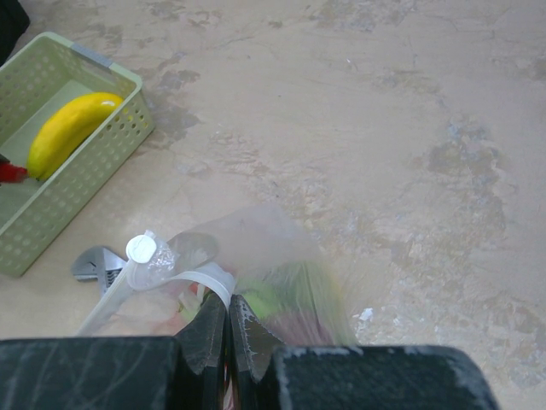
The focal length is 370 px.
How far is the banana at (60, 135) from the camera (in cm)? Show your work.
Actual size ≈ 13.9 cm
Edges: (27, 170), (103, 92)
Apparent size = sqrt((103 - 27)^2 + (170 - 92)^2) = 109 px
Distance from the camera = focal length * actual size / apparent size = 370 * 13.9 / 109 = 47.2 cm
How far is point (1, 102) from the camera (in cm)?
52.2
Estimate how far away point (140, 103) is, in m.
0.467
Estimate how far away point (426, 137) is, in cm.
45.8
